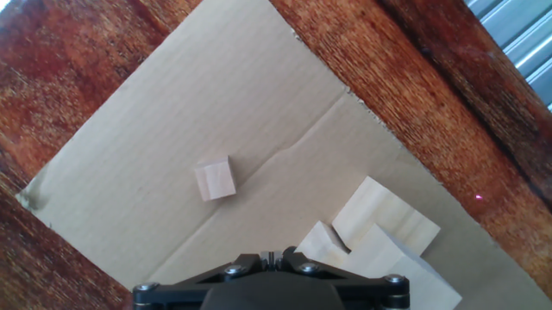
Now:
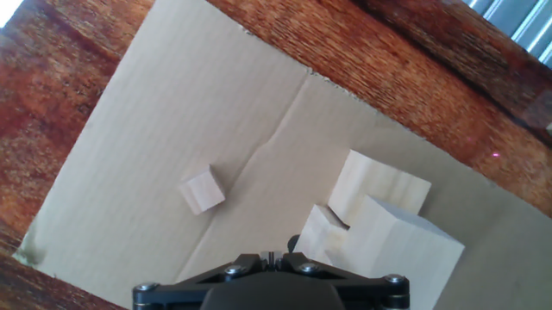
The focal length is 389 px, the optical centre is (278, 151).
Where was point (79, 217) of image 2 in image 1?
[89, 175]
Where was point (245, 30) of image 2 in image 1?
[295, 35]
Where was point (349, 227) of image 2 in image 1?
[350, 251]
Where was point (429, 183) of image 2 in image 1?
[438, 228]
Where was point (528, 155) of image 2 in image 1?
[536, 225]
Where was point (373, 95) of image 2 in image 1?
[402, 128]
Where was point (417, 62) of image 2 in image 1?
[452, 107]
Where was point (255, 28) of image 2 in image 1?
[305, 36]
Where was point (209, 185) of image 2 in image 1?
[223, 175]
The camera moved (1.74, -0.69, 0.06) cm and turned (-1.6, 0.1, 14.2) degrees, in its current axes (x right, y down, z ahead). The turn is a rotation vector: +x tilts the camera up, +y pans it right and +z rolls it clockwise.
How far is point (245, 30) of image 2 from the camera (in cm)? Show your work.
Same point in image 1: (295, 35)
Lens distortion: small
With the camera's turn undone = (295, 35) rotated by (1.6, -0.1, -14.2) degrees = (264, 23)
Disparity in x = 264 - 245 = 19 px
Pixels from centre = 264 - 278 = -14 px
Depth = (focal length * move right - pixels from centre * move ahead) / disparity = (389 * 1.74 - (-14) * 0.06) / 19 = (676.86 - (-0.84)) / 19 = 677.7 / 19 = 35.7 cm
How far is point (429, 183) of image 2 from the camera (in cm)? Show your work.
Same point in image 1: (438, 228)
Lens distortion: small
With the camera's turn undone = (438, 228) rotated by (1.6, -0.1, -14.2) degrees = (449, 176)
Disparity in x = 449 - 429 = 20 px
Pixels from centre = 449 - 278 = 171 px
Depth = (focal length * move right - pixels from centre * move ahead) / disparity = (389 * 1.74 - 171 * 0.06) / 20 = (676.86 - 10.26) / 20 = 666.6 / 20 = 33.3 cm
